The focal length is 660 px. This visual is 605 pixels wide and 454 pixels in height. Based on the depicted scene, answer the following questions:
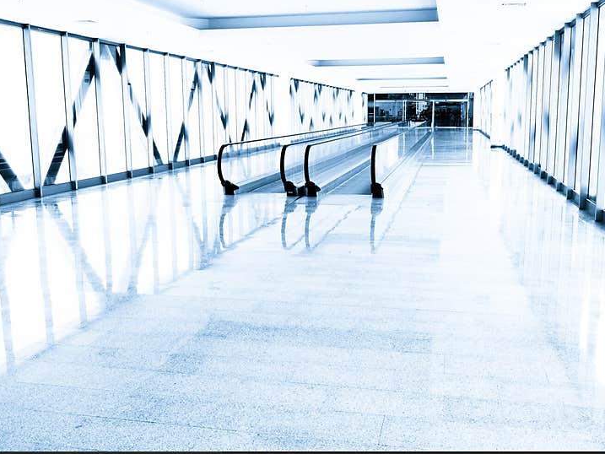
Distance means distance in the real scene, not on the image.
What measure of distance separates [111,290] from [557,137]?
11.3 meters

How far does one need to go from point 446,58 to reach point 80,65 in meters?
11.8

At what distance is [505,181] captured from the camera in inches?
600

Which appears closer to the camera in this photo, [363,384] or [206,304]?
[363,384]

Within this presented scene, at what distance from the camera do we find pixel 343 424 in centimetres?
340

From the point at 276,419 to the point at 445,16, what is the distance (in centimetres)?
1049

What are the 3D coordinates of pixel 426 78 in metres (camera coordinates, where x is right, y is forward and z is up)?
(6.52, 34.69, 7.82)

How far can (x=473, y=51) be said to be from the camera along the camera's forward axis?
19.1 meters

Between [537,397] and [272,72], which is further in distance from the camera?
[272,72]

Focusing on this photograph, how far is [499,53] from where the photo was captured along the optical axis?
19.7 metres

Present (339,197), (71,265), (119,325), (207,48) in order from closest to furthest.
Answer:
1. (119,325)
2. (71,265)
3. (339,197)
4. (207,48)

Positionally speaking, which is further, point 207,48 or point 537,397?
point 207,48

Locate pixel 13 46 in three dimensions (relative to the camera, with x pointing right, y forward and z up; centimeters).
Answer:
(-599, 1387, 374)

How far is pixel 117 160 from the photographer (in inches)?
1214

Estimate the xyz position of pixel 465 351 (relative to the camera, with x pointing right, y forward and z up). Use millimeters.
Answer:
(1105, 4452, -844)

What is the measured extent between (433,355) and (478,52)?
1670cm

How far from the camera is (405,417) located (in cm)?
347

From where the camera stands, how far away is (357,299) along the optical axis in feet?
19.0

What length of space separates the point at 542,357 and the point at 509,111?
25053mm

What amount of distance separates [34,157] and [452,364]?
11.8 m

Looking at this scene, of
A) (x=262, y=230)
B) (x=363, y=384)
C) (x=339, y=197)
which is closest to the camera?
(x=363, y=384)

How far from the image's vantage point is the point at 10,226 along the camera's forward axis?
32.7 feet

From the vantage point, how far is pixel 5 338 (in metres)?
4.90
